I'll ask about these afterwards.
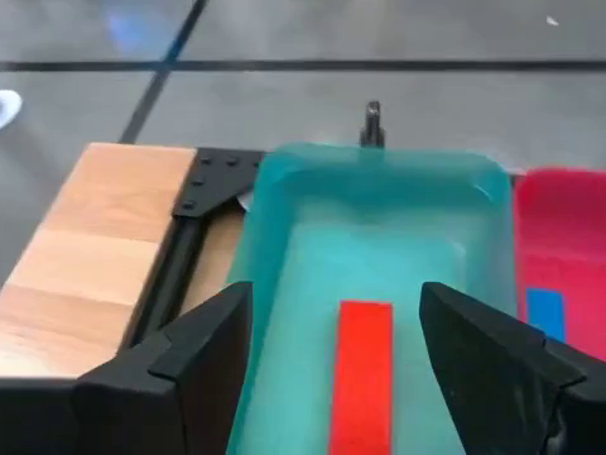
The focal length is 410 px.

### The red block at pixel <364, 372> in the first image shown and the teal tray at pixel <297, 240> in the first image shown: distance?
~0.098 m

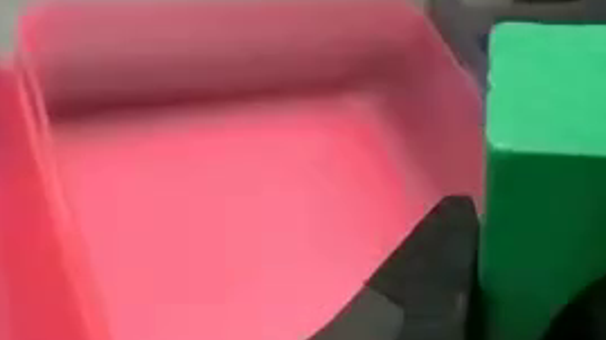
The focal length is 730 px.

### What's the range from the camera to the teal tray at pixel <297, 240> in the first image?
~0.273 m

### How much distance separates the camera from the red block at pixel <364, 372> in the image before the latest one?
~0.209 m

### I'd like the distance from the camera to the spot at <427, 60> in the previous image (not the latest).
~1.525 m

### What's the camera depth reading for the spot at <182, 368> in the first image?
~0.062 m

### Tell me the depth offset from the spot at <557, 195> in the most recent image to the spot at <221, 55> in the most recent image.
~0.265 m

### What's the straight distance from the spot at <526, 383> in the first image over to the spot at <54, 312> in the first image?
~0.288 m

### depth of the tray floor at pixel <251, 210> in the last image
~0.333 m

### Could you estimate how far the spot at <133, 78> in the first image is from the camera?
~1.694 m

